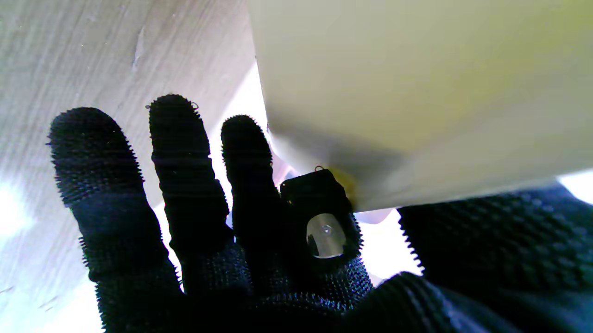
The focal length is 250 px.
Is pixel (217,25) or pixel (21,235) the nearer one? Answer: Pixel (21,235) sits closer.
Please report the distance between the lens and pixel (41,172). Round it. Answer: I'd say 0.08 m.
Guess how far pixel (40,129) is from the lens. Round it. Answer: Looks like 0.08 m.
How far into the scene is pixel (220,88), counting from the camera? Round it. Answer: 0.17 m.
